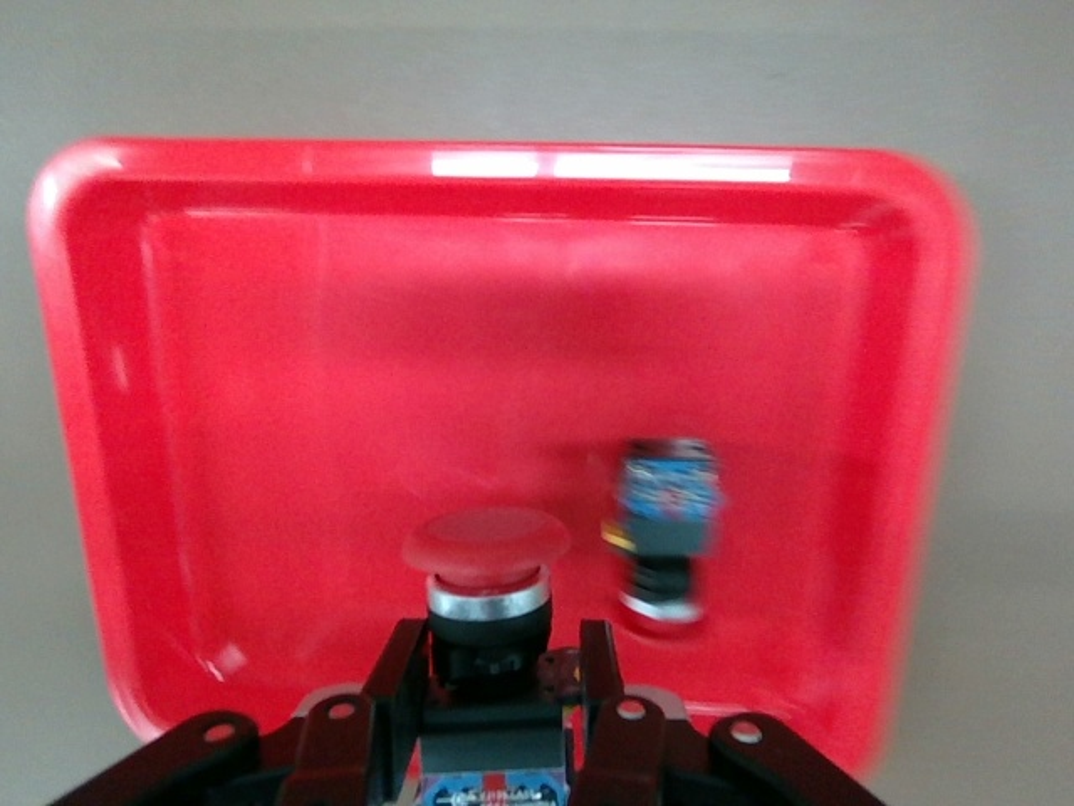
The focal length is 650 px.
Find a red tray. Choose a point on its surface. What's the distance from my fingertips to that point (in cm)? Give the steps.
Where the fingertips would meet: at (501, 656), depth ≈ 16.4 cm
Red tray: at (326, 345), depth ≈ 26.7 cm
Forward = object depth − fingertip depth = 26.7 − 16.4 = 10.3 cm
Right of the fingertips ≈ -7.8 cm
Down from the fingertips ≈ -8.9 cm
Straight-line distance = √(forward² + right² + down²) = √(10.3² + (-7.8)² + (-8.9)²) = 15.7 cm
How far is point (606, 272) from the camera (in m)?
0.251
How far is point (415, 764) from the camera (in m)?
0.138
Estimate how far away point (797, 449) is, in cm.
26.4
